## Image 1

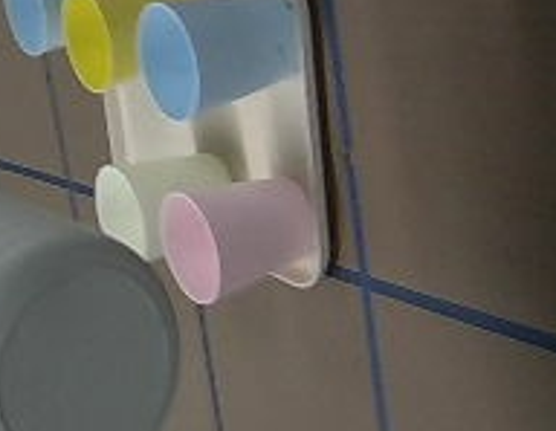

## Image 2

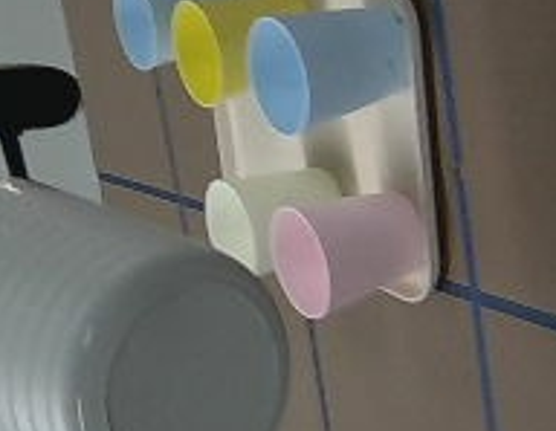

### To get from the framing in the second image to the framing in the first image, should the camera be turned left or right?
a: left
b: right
b: right

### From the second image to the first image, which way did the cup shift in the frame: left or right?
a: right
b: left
b: left

